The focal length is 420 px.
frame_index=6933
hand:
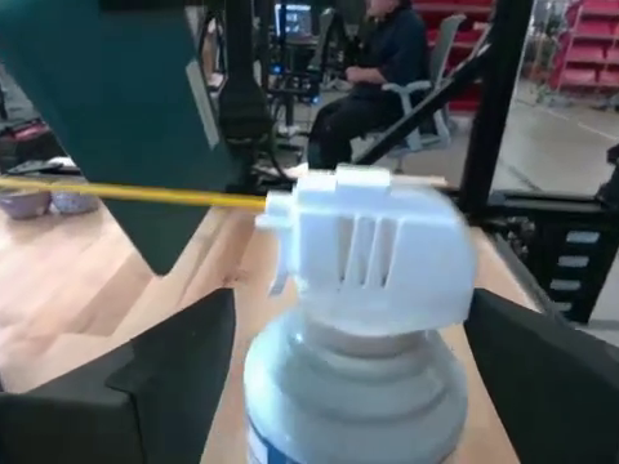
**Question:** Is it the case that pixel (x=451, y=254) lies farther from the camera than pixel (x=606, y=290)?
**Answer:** no

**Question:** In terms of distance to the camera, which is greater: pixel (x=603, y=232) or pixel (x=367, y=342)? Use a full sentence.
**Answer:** Of the two, pixel (x=603, y=232) and pixel (x=367, y=342), the farther is pixel (x=603, y=232).

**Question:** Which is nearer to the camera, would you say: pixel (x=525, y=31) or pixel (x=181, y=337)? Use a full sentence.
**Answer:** Between pixel (x=525, y=31) and pixel (x=181, y=337), the lens is nearest to pixel (x=181, y=337).

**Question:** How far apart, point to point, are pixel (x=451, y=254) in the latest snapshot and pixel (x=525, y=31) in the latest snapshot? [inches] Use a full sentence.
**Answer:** The Euclidean distance from pixel (x=451, y=254) in the latest snapshot to pixel (x=525, y=31) in the latest snapshot measures 22.6 inches.

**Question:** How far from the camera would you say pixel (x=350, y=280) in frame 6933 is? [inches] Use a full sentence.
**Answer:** The distance between the lens and pixel (x=350, y=280) in frame 6933 is 3.9 inches.

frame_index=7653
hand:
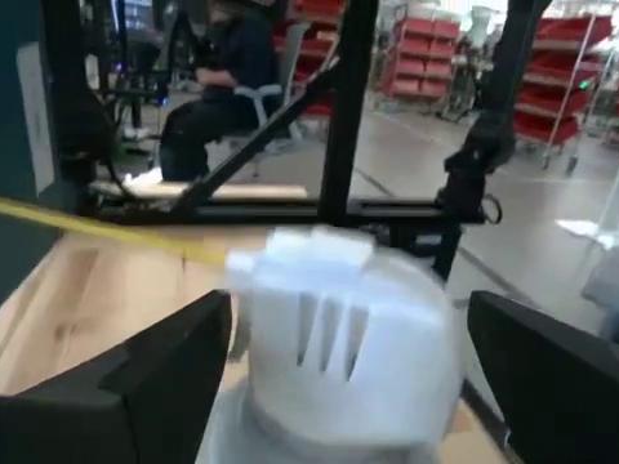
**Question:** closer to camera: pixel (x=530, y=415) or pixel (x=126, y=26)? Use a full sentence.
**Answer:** Pixel (x=530, y=415) and pixel (x=126, y=26) differ in depth, and the closer of them is pixel (x=530, y=415).

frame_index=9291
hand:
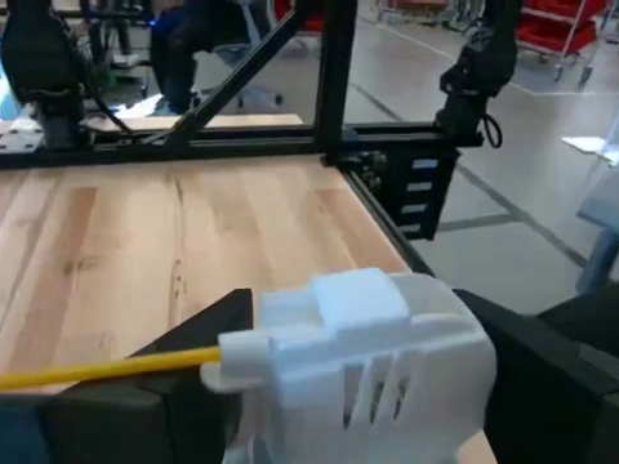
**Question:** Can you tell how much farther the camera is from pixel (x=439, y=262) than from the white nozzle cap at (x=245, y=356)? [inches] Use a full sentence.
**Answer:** Pixel (x=439, y=262) sits deeper in the scene than the white nozzle cap at (x=245, y=356), by 66.8 inches.

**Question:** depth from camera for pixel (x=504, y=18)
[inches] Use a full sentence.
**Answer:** The z-distance from the camera to pixel (x=504, y=18) is 24.2 inches.

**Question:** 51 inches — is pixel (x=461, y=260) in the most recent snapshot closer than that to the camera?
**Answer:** no

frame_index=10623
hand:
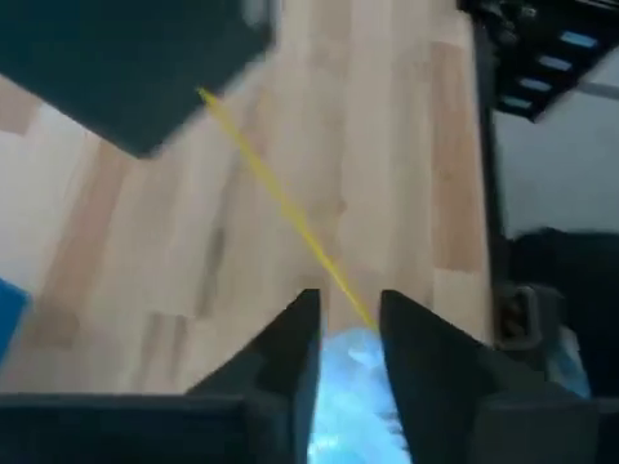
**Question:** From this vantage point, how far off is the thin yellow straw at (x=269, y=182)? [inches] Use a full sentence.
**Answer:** The z-distance from the camera to the thin yellow straw at (x=269, y=182) is 14.7 inches.

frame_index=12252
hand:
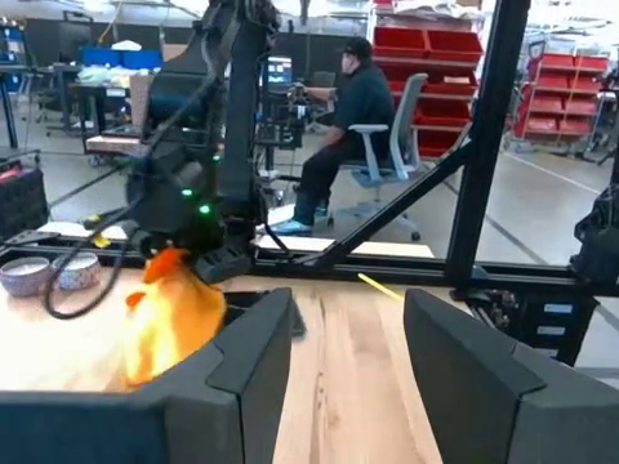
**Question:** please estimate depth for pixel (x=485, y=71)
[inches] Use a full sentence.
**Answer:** The camera sees pixel (x=485, y=71) at a depth of 23.0 inches.

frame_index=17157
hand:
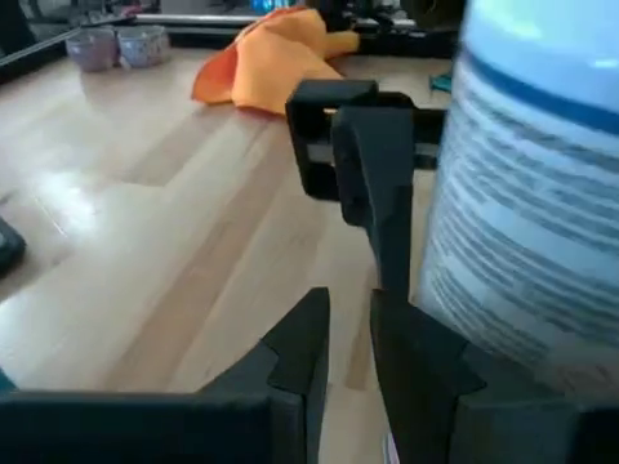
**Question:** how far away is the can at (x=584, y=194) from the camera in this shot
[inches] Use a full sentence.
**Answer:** Judging by eye, the can at (x=584, y=194) is 2.7 inches from the camera.

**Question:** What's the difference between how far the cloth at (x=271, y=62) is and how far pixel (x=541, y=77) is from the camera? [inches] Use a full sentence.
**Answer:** The depth of the cloth at (x=271, y=62) minus the depth of pixel (x=541, y=77) comes out to 13.5 inches.

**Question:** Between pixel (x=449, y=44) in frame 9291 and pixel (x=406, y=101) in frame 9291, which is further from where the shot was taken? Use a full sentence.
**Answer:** Between pixel (x=406, y=101) in frame 9291 and pixel (x=449, y=44) in frame 9291, the object deeper in the scene is pixel (x=449, y=44) in frame 9291.

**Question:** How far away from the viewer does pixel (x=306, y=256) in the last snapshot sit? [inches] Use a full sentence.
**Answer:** The distance between the lens and pixel (x=306, y=256) in the last snapshot is 10.2 inches.

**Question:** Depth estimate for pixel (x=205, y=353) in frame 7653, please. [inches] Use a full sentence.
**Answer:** The depth of pixel (x=205, y=353) in frame 7653 is 3.4 inches.

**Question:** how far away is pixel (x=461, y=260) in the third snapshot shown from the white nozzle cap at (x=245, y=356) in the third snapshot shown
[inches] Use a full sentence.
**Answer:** The actual distance between the white nozzle cap at (x=245, y=356) in the third snapshot shown and pixel (x=461, y=260) in the third snapshot shown is close to 72.6 inches.

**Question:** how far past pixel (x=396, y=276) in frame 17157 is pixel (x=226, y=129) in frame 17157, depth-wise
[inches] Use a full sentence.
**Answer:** From the camera, pixel (x=226, y=129) in frame 17157 is more distant than pixel (x=396, y=276) in frame 17157 by 10.4 inches.

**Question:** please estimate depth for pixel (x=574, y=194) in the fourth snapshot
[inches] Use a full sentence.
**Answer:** Relative to the camera, pixel (x=574, y=194) in the fourth snapshot sits at a depth of 58.1 inches.

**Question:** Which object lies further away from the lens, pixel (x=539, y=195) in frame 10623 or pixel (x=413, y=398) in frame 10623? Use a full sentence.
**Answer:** When pixel (x=539, y=195) in frame 10623 and pixel (x=413, y=398) in frame 10623 are compared by camera distance, the farther is pixel (x=539, y=195) in frame 10623.

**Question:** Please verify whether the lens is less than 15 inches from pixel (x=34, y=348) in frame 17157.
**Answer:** yes

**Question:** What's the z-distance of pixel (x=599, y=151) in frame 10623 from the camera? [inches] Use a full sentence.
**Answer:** Along the camera's viewing axis, pixel (x=599, y=151) in frame 10623 is 62.6 inches out.

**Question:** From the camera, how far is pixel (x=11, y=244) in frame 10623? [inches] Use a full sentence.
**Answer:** Pixel (x=11, y=244) in frame 10623 appears at a camera distance of 12.2 inches.

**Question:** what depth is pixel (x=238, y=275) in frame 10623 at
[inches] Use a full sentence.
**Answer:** Pixel (x=238, y=275) in frame 10623 sits 13.2 inches from the camera.

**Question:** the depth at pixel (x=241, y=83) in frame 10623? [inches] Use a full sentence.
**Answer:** The range from the camera to pixel (x=241, y=83) in frame 10623 is 16.1 inches.

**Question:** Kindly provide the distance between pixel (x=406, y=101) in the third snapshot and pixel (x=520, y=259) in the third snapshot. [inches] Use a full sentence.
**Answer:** A string stretched from pixel (x=406, y=101) in the third snapshot to pixel (x=520, y=259) in the third snapshot would measure 79.9 inches.

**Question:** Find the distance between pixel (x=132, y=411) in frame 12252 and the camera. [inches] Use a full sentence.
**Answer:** The camera depth at pixel (x=132, y=411) in frame 12252 is 1.4 inches.

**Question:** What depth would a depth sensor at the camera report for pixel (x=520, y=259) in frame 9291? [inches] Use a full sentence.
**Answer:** From where the picture was taken, pixel (x=520, y=259) in frame 9291 is about 72.2 inches away.

